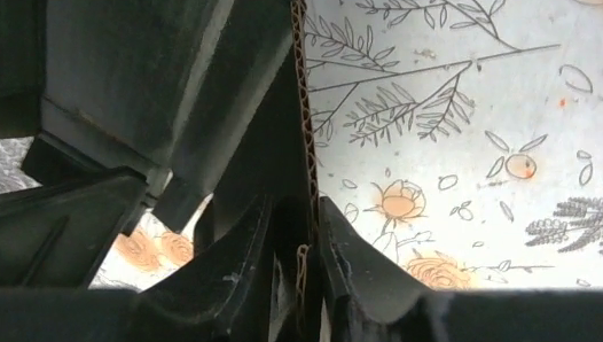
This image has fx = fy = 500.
When you look at this photo, can you tell me which of the two, the surface at x=136, y=193 or the surface at x=366, y=56, is positioned farther away from the camera that took it? Reply in plain English. The surface at x=136, y=193.
what is distance of the surface at x=439, y=9 to the camera
Answer in cm. Reply in plain English. I'd estimate 14.8 centimetres.
Distance of the surface at x=397, y=59 from the lens (cm)? Reply in plain English. The surface at x=397, y=59 sits about 16.3 centimetres away.
